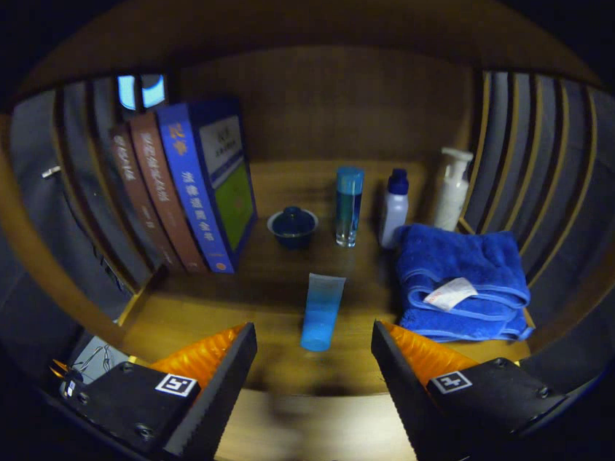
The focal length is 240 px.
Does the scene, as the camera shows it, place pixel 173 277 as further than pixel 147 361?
Yes

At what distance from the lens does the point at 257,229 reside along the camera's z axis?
463 millimetres

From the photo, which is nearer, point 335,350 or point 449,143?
point 335,350

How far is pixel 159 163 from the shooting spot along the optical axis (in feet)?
0.745

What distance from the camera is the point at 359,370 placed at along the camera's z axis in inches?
8.42

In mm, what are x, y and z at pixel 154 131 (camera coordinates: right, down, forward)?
(-168, -124, 199)

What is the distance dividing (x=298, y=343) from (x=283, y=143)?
1.158 feet

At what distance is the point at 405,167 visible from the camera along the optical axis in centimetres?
39.6

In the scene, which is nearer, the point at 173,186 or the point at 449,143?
the point at 173,186

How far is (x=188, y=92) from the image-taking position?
311 mm

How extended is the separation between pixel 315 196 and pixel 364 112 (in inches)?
7.89

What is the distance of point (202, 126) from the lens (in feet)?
0.754

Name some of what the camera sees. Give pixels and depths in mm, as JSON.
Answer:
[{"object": "folded blue towel", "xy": [461, 283], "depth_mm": 223}, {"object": "tall blue cylinder bottle", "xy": [349, 205], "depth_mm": 351}, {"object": "small dark lidded bowl", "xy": [293, 226], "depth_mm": 387}, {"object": "wooden countertop", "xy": [280, 283], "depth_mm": 340}, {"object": "blue cap", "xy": [398, 186], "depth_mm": 332}, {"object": "white pump bottle", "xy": [452, 188], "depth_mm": 324}]

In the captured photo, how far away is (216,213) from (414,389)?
0.959ft

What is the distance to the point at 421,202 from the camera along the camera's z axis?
17.27 inches

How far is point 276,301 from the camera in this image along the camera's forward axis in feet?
1.019

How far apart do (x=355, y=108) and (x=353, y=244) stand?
26.5 cm

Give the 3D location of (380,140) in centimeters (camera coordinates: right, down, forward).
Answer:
(12.3, -17.7, 37.0)
